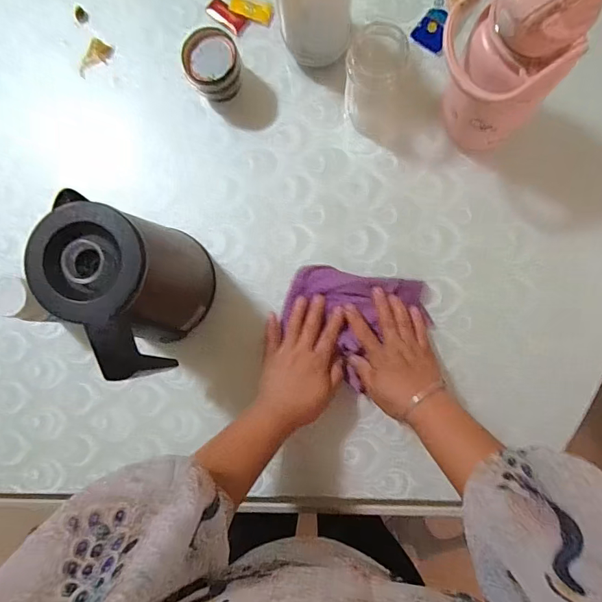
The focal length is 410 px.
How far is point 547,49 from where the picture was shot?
1.176 feet

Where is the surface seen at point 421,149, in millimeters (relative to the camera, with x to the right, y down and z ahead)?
(154, -191, 536)

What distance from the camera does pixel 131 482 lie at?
1.067 ft

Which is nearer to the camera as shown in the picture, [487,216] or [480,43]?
[480,43]

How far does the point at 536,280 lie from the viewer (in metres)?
0.524

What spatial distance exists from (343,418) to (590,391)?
308 millimetres

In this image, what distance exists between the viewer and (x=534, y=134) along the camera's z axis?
0.507 meters

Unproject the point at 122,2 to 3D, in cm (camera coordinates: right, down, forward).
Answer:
(-23.8, -39.7, 58.8)

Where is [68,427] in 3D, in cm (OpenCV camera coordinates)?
(-31.5, 17.3, 55.8)

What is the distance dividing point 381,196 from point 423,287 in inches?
5.09

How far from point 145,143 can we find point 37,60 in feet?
0.594

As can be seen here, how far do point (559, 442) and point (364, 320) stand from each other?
0.275m

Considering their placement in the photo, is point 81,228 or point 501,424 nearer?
point 81,228

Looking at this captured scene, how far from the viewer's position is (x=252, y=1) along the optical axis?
576mm

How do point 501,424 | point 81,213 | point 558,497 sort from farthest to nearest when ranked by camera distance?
point 501,424, point 81,213, point 558,497

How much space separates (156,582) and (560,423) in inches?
18.73

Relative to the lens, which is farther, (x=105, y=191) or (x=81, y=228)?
(x=105, y=191)

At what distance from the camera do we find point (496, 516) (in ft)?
1.042

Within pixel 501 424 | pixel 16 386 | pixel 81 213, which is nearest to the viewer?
pixel 81 213

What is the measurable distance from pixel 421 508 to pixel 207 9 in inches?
28.45

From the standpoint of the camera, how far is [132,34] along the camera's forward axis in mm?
584

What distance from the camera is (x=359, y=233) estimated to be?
544 mm

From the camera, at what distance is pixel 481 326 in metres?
0.527
